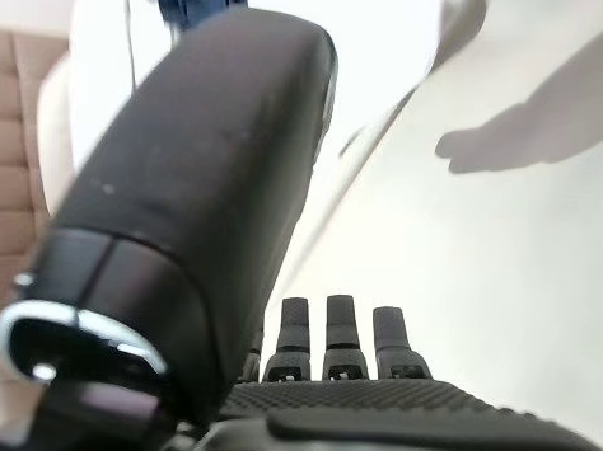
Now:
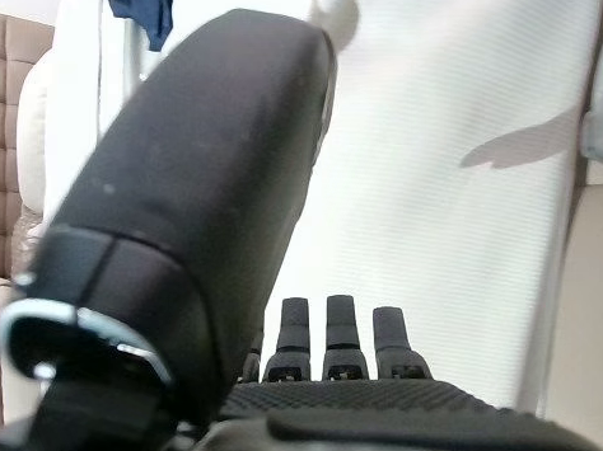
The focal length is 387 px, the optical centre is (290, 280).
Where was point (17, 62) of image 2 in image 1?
[31, 81]
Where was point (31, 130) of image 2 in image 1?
[52, 148]
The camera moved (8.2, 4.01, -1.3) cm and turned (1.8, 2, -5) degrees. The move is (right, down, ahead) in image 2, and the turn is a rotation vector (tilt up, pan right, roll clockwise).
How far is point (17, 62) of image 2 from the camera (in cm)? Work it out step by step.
Match in image 1: (31, 81)
Lens distortion: too large to triangulate
Depth by eye ≈ 199.7 cm
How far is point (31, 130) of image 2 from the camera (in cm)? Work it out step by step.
Match in image 1: (52, 148)
Lens distortion: too large to triangulate
Depth by eye ≈ 182.2 cm
